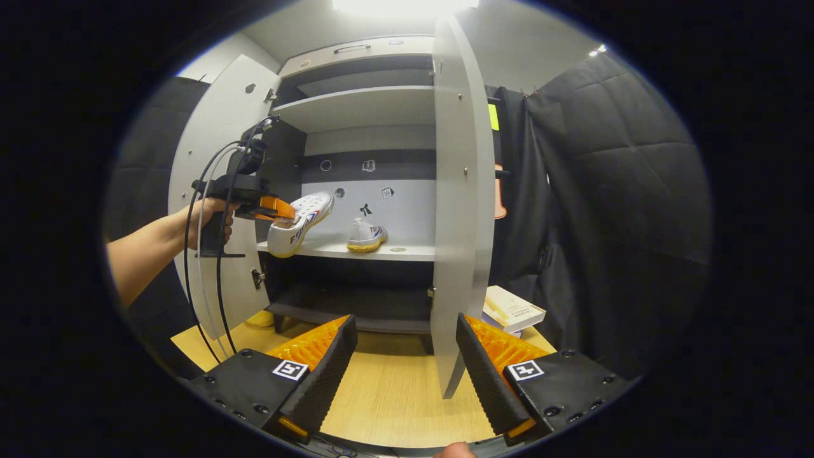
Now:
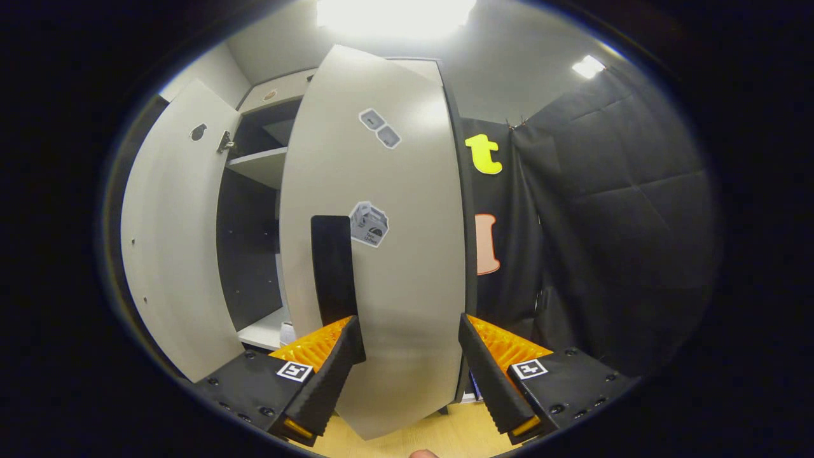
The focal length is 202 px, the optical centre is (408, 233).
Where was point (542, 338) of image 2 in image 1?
[544, 297]
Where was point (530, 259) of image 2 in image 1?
[536, 214]
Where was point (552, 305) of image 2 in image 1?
[556, 262]
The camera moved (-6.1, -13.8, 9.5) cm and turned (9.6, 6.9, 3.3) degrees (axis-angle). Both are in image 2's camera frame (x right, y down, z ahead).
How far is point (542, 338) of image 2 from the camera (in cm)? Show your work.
In image 1: (544, 297)
Lens distortion: too large to triangulate
Depth by eye: about 73.1 cm
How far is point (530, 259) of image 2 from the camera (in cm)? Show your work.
In image 1: (536, 214)
Lens distortion: too large to triangulate
Depth by eye: about 86.7 cm
